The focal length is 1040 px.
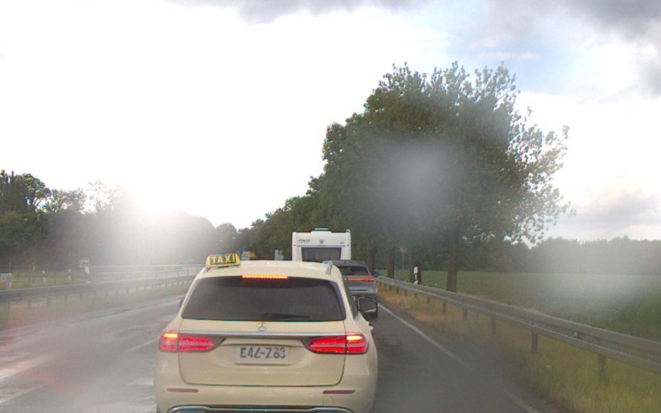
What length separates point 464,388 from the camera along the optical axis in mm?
12430

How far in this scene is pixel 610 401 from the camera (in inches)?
418

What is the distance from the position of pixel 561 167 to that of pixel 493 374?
39.5 m

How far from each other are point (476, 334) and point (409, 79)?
30.6 meters

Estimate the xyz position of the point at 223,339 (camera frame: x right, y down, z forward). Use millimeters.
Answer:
(-804, 954, 7818)

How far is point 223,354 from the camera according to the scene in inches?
306

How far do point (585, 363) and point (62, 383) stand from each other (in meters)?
7.46

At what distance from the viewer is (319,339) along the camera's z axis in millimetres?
7806

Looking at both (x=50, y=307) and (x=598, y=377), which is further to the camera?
(x=50, y=307)

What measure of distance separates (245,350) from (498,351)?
9.64m

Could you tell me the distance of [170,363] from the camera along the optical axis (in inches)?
307

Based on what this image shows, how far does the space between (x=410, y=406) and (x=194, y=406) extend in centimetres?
161

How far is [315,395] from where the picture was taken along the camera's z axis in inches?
303

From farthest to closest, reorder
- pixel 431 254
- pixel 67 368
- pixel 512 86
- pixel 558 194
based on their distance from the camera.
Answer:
pixel 431 254 → pixel 512 86 → pixel 558 194 → pixel 67 368

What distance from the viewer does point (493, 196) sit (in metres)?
56.5

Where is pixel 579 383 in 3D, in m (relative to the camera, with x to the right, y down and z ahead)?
(2.92, 1.97, 12.07)

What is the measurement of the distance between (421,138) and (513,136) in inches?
264

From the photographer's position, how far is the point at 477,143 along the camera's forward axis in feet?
151

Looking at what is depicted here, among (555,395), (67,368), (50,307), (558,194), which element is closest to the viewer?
(555,395)

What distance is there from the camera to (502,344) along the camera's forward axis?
17.8 m

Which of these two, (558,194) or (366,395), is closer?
(366,395)

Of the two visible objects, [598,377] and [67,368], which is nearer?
[598,377]

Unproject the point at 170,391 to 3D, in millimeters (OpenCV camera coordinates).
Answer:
(-1195, 1317, 7764)
